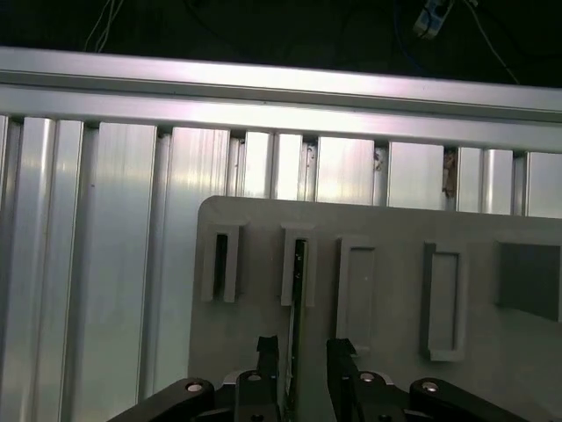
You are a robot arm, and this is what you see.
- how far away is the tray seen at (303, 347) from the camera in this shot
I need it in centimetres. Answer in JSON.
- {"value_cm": 17.7}
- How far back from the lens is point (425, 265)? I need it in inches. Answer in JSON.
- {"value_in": 7.2}
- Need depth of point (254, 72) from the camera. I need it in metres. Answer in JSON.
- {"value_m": 0.192}
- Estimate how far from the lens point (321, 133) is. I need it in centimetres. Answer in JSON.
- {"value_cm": 19.4}
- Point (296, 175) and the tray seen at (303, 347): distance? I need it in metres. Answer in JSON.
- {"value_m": 0.091}
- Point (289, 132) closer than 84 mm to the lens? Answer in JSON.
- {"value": false}
